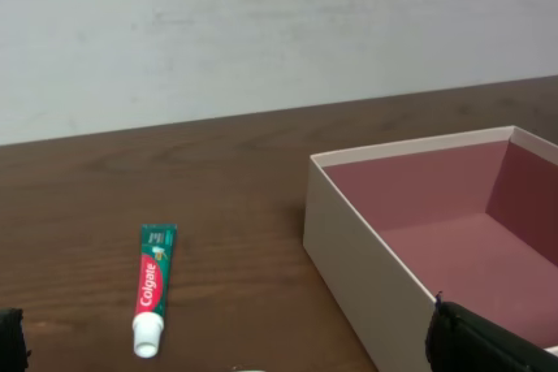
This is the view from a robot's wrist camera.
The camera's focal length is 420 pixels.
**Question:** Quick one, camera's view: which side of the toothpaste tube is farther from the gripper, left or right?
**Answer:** left

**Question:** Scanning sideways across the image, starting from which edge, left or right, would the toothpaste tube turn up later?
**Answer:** right

